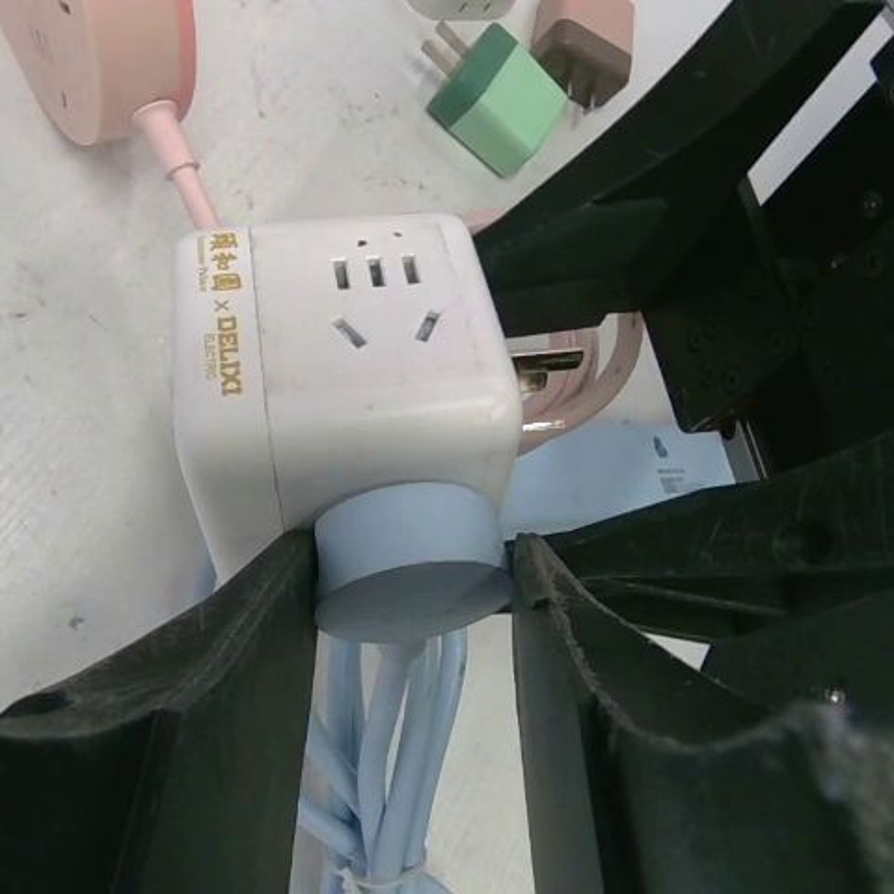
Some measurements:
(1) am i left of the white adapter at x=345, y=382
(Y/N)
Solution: N
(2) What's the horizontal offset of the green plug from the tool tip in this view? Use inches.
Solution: right 1.0
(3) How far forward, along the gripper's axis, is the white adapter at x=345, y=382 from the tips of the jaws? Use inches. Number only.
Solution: 0.5
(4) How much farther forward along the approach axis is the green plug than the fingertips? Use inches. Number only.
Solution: 9.1
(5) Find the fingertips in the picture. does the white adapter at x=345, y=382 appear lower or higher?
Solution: higher
